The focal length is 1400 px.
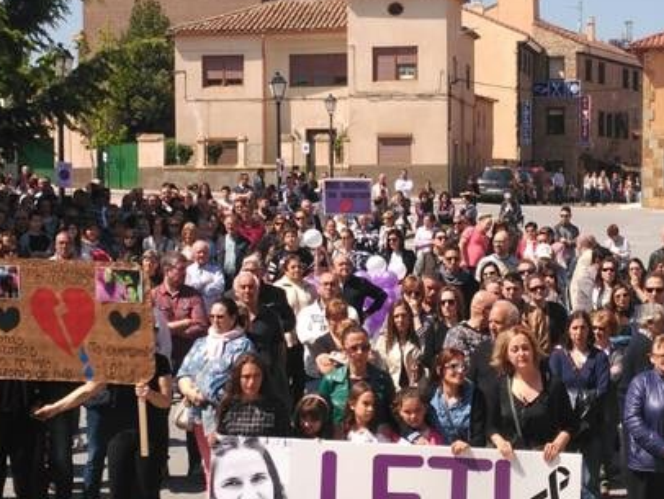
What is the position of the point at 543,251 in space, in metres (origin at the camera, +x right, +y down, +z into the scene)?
(2.73, 0.02, 18.10)

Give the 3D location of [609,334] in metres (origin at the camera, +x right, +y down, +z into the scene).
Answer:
(2.23, 0.68, 11.29)

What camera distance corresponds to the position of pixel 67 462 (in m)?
10.8

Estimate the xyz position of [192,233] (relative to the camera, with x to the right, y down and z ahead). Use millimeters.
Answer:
(-1706, -200, 17119)

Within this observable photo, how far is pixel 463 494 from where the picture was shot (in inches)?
326

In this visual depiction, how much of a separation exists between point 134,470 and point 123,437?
250 mm

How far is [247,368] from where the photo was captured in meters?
8.65

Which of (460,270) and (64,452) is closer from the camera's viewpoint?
(64,452)

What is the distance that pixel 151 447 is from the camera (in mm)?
9321

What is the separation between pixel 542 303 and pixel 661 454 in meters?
3.31

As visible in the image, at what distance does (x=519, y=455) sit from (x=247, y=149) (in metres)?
56.0

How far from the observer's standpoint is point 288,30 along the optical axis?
6299 centimetres

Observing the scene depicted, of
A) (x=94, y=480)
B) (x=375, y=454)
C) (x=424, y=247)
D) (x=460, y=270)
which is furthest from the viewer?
(x=424, y=247)

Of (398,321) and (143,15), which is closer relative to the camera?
(398,321)

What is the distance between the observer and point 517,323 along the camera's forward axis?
1022 centimetres

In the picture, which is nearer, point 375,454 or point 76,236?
point 375,454

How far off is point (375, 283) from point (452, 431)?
229 inches

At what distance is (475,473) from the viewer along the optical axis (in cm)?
827

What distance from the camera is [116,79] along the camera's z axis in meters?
27.7

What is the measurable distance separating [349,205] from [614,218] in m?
27.9

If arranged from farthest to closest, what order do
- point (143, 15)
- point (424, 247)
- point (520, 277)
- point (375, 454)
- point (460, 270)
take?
1. point (143, 15)
2. point (424, 247)
3. point (460, 270)
4. point (520, 277)
5. point (375, 454)

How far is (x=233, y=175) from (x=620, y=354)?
46.9m

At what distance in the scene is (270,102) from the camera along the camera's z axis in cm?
6344
